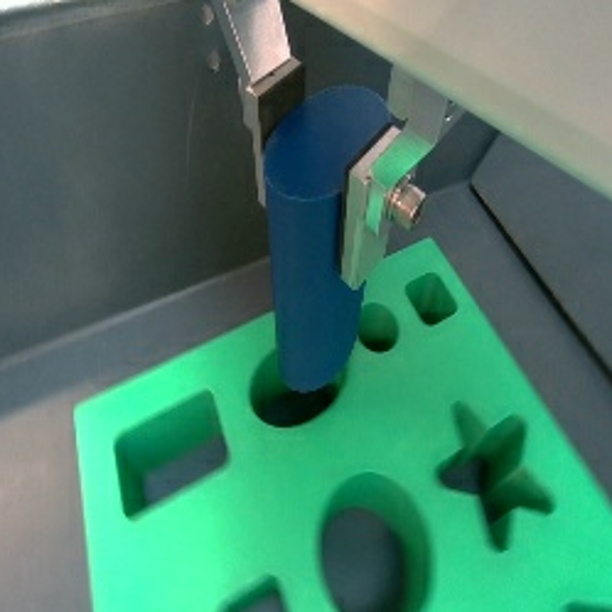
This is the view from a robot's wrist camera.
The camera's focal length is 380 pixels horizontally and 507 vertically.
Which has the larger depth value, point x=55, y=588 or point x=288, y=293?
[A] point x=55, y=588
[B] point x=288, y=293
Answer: A
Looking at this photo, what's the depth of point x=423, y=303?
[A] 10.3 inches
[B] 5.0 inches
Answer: A
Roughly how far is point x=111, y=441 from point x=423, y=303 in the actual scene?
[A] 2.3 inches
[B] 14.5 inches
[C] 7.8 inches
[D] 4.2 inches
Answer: C
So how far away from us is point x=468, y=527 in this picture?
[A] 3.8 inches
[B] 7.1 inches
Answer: B
